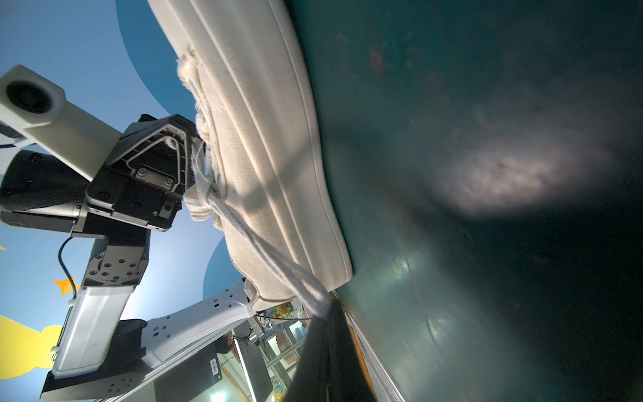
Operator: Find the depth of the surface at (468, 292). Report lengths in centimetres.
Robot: about 7.2 cm
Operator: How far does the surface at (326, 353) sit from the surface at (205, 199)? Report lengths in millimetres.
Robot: about 108 mm
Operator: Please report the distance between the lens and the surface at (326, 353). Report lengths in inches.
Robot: about 2.7 in
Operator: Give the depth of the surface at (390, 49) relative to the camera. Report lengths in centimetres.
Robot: about 6.0 cm
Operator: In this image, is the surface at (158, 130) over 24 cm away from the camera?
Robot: nope
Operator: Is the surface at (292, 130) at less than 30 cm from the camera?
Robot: yep
